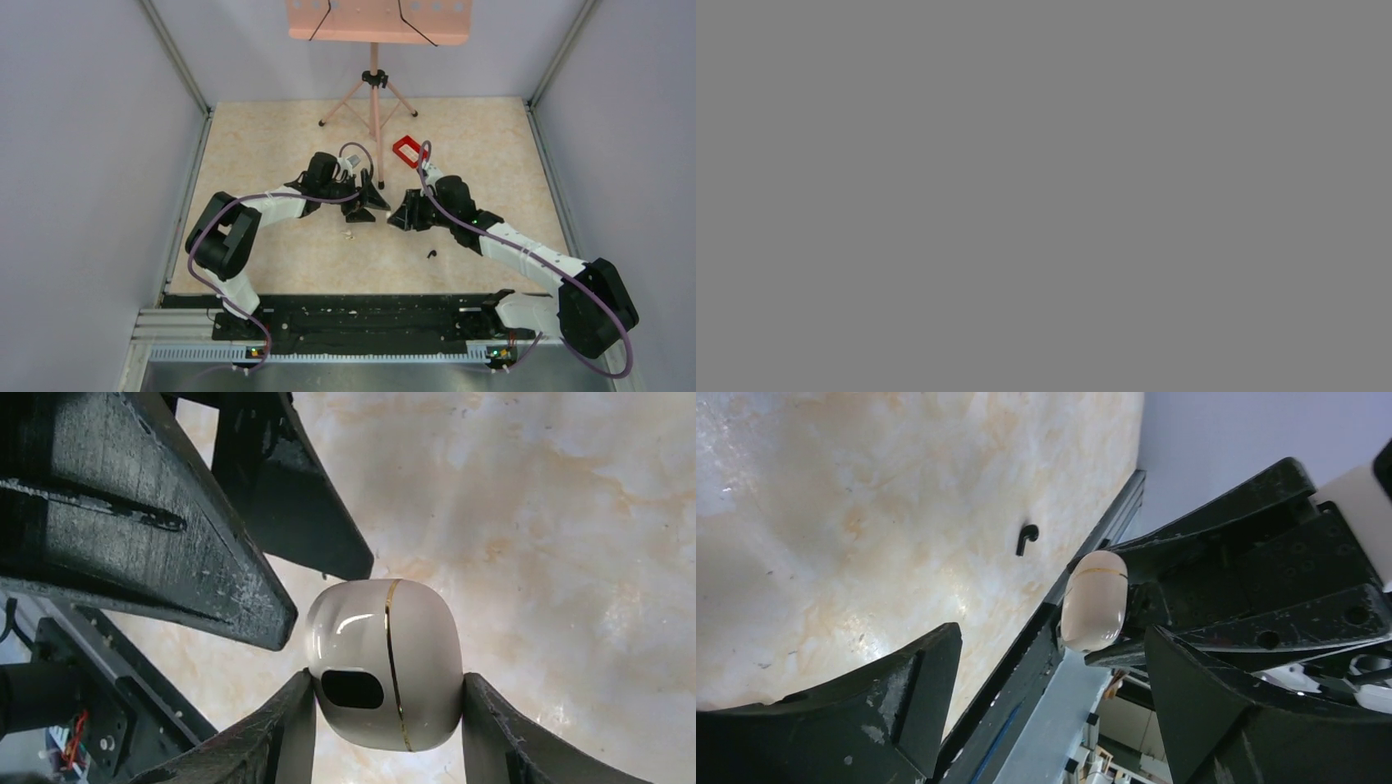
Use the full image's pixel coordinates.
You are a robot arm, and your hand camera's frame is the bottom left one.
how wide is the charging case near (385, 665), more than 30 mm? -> yep
